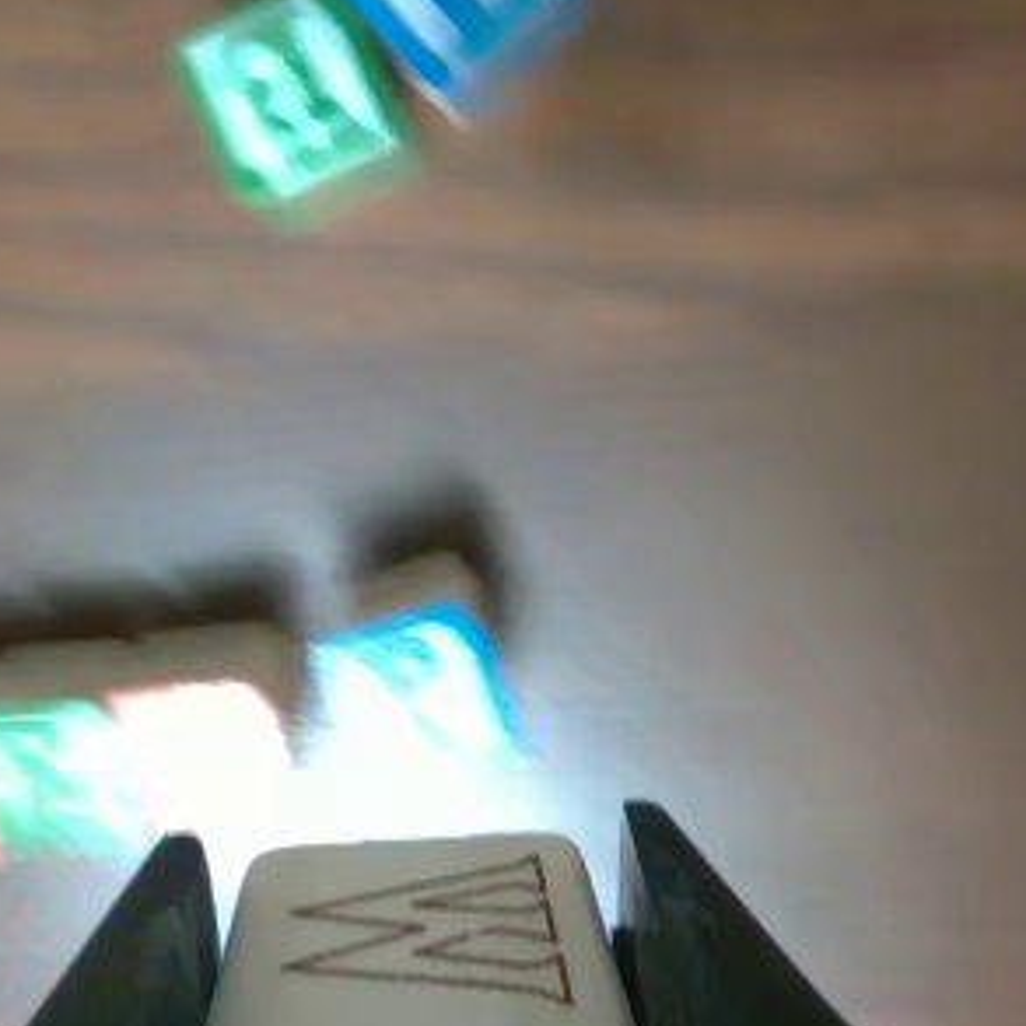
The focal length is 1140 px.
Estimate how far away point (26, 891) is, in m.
0.271
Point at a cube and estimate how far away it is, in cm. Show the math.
Pixel: (278, 68)
Edge pixels: (214, 146), (375, 60)
Span in the image = √((375 − 214)² + (146 − 60)²) = 183 px
Physical span ≈ 3.1 cm
Distance from the camera = focal length × physical span ÷ span in the image = 1140 × 3.1 ÷ 183 = 19.3 cm
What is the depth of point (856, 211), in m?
0.221
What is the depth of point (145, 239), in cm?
23.1
